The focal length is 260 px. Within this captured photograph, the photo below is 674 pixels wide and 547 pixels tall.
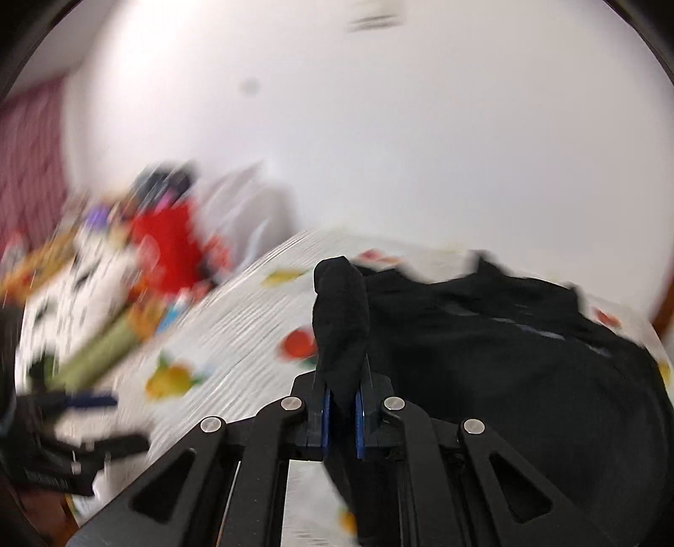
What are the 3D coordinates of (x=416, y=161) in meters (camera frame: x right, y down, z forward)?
(0.145, -0.244, 0.457)

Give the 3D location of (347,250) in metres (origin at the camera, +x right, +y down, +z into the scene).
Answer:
(0.009, -0.069, 0.509)

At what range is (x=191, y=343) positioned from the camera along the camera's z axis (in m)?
0.308

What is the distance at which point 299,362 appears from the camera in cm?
28.9

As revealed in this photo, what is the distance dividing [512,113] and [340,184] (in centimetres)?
40.3

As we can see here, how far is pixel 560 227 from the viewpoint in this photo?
372 mm

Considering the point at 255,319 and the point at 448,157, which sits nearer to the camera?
the point at 255,319

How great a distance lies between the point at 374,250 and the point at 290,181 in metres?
0.290

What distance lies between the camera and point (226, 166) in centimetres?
67.8

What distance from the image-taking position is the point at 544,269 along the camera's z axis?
0.429 meters

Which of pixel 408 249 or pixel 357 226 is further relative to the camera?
pixel 357 226

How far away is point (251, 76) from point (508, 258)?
76.3 centimetres

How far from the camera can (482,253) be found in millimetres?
486

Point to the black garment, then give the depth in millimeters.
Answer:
[506, 358], 230 millimeters

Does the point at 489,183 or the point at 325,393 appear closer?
the point at 325,393

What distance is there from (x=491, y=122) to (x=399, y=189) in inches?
9.45

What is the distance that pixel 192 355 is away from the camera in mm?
291

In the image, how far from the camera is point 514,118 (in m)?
0.321
